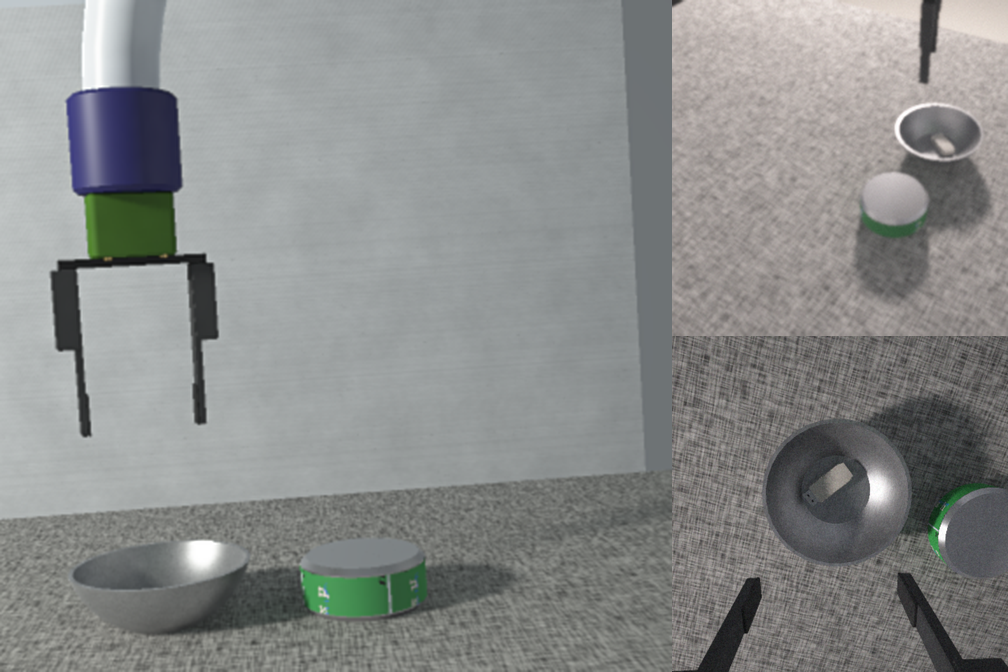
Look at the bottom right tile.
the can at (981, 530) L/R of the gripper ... right
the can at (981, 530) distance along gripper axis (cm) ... 9.8
